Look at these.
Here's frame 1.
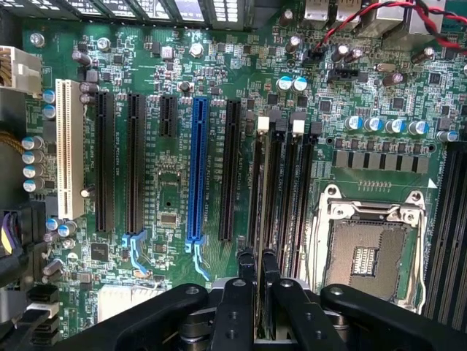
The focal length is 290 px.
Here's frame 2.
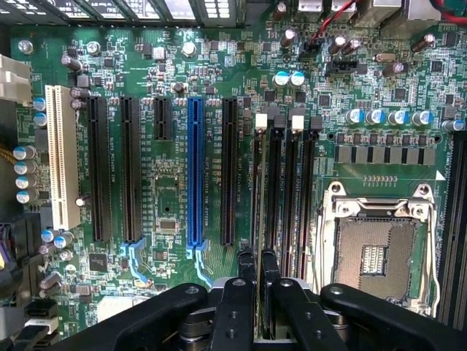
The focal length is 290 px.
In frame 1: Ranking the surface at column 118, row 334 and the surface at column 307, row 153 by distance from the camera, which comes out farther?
Between the surface at column 118, row 334 and the surface at column 307, row 153, the object deeper in the scene is the surface at column 307, row 153.
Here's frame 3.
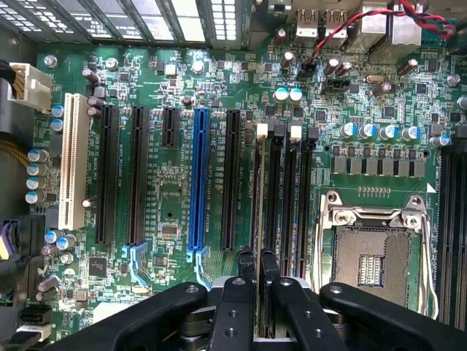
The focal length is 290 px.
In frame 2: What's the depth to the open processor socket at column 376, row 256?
The z-distance from the camera to the open processor socket at column 376, row 256 is 0.187 metres.
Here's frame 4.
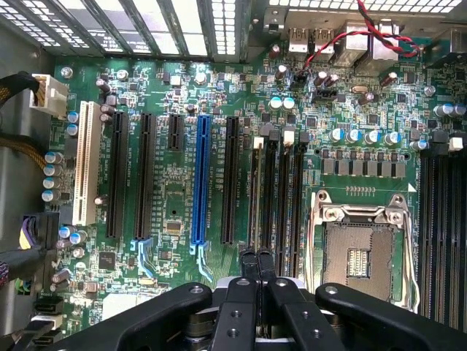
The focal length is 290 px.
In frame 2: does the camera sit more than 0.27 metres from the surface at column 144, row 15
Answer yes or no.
no
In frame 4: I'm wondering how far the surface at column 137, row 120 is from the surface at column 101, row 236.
The distance separating the surface at column 101, row 236 and the surface at column 137, row 120 is roughly 0.089 metres.
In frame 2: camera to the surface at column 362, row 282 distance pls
The photo places the surface at column 362, row 282 at a depth of 0.189 metres.
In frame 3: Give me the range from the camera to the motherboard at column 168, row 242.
Seen from the camera, the motherboard at column 168, row 242 lies at a depth of 0.193 metres.
